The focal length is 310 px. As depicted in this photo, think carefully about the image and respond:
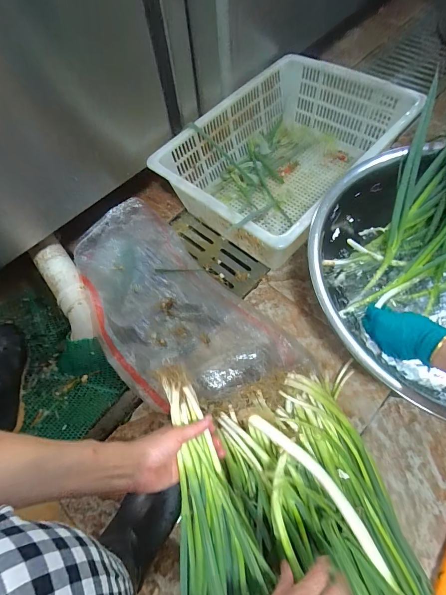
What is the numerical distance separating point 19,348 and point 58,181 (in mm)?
371

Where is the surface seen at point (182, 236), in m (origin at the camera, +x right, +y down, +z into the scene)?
(-0.114, -0.172, 0.882)

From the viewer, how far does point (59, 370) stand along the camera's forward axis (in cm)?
77.6

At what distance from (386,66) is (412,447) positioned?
4.118 ft

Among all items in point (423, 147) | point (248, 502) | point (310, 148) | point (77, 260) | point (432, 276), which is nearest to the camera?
point (248, 502)

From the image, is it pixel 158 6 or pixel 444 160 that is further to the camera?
pixel 444 160

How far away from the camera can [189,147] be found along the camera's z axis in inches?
31.75

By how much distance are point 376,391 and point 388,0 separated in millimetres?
1564

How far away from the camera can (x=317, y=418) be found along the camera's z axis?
0.556 meters

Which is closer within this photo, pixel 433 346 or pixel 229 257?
pixel 433 346

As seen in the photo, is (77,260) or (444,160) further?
(77,260)

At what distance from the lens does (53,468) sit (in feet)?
1.045

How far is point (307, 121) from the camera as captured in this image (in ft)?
3.219

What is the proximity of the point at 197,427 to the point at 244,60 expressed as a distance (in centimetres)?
110.7

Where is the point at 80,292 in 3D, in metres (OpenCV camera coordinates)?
(-0.324, -0.012, 0.712)

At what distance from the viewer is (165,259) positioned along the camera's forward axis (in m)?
0.781

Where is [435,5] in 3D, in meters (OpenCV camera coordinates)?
(0.779, -1.070, 1.154)

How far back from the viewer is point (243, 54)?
989 mm

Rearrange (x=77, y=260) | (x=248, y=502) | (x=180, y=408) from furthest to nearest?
(x=77, y=260)
(x=248, y=502)
(x=180, y=408)

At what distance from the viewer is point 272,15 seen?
0.903 metres

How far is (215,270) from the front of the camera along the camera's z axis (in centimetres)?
80.5

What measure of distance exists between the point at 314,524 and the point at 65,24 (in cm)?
92.0

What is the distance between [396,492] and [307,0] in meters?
1.255
